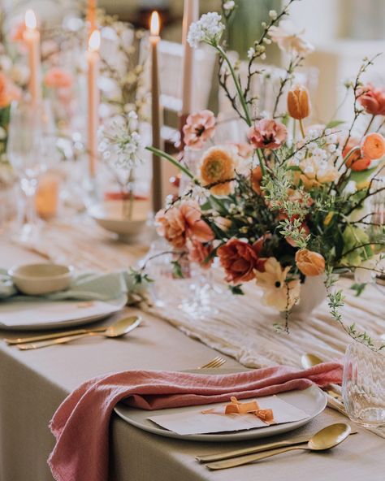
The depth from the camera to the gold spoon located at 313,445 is 1.56m.
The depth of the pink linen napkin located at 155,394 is 1.66m.
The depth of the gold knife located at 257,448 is 1.55m.
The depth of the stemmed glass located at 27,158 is 2.60m.
